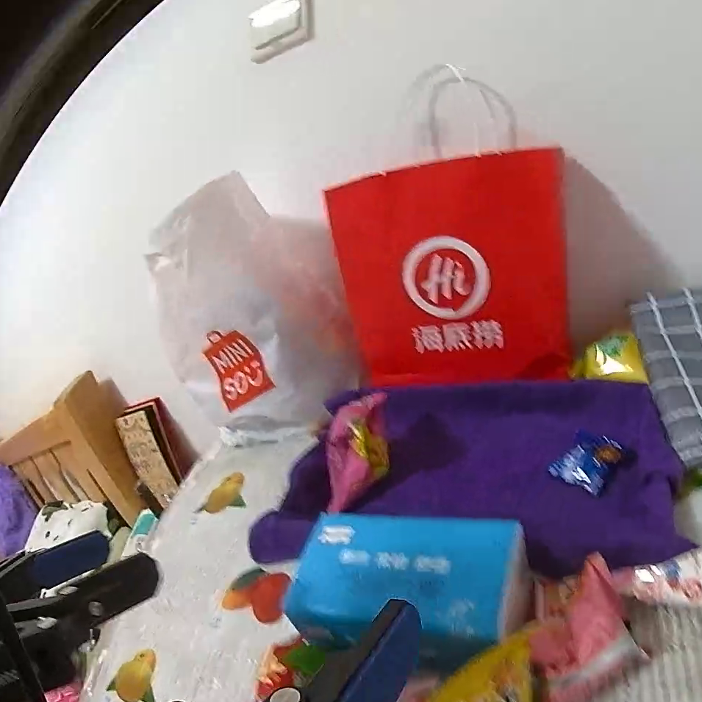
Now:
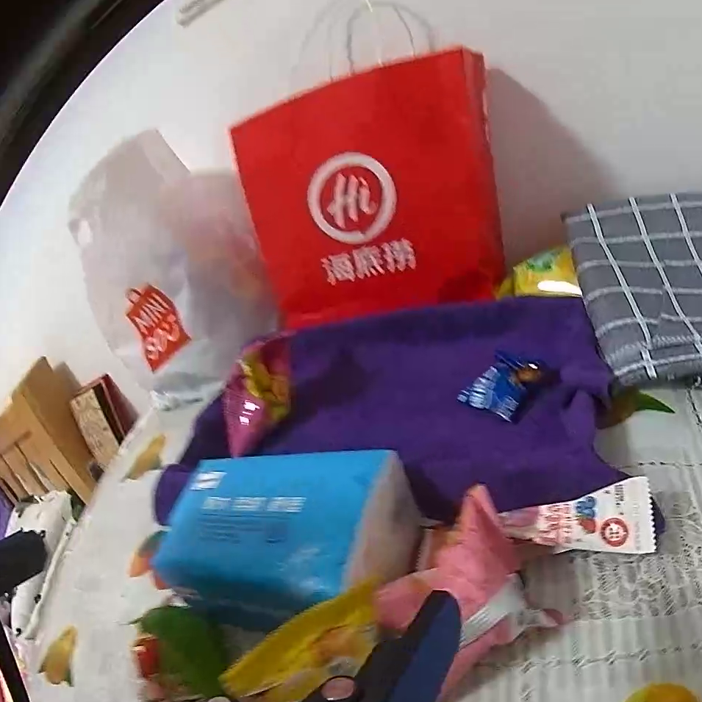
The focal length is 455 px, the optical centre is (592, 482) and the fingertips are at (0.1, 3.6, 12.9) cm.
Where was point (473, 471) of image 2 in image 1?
[569, 535]
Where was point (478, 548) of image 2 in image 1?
[602, 604]
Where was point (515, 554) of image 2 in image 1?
[625, 608]
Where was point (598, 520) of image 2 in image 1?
[680, 581]
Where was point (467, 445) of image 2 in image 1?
[560, 513]
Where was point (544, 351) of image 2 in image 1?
[619, 434]
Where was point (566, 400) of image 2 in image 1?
[644, 480]
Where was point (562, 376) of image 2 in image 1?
[639, 459]
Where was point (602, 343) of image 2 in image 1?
[669, 431]
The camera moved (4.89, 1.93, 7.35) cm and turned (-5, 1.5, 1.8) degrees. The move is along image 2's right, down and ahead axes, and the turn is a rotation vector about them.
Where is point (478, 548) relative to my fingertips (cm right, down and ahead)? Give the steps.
Match in image 1: (602, 604)
Lens distortion: small
Corrected for the turn = (602, 604) rotated by (5, -1.5, -1.8) degrees = (593, 562)
Shift in x = 593 - 478 = 115 px
Pixels from centre = 593 - 592 = 1 px
Depth = (focal length * move right - pixels from centre * move ahead) / shift = (455 * 4.89 - 1 * 7.35) / 115 = (2224.95 - 7.35) / 115 = 2217.6 / 115 = 19.3 cm
Right of the camera: about -5.0 cm
Down from the camera: about 2.9 cm
Offset = (right, down, depth) - fingertips = (-5.0, 2.9, 19.3) - (0.1, 3.6, 12.9) = (-5.1, -0.7, 6.4) cm
Between the fingers? no
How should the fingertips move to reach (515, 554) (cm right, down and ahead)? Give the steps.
Match in image 1: (625, 608)
Lens distortion: small
Corrected for the turn = (625, 608) rotated by (5, -1.5, -1.8) degrees = (616, 565)
Shift in x = 616 - 515 = 101 px
Pixels from centre = 616 - 592 = 24 px
Depth = (focal length * move right - pixels from centre * move ahead) / shift = (455 * 4.89 - 24 * 7.35) / 101 = (2224.95 - 176.4) / 101 = 2048.55 / 101 = 20.3 cm
Right of the camera = (x - centre x) * depth / focal length = (515 - 592) * 20.3 / 455 = -3.4 cm
Down from the camera = (y - centre y) * depth / focal length = (554 - 482) * 20.3 / 455 = 3.2 cm
Offset = (right, down, depth) - fingertips = (-3.4, 3.2, 20.3) - (0.1, 3.6, 12.9) = (-3.5, -0.4, 7.4) cm
Between the fingers? no
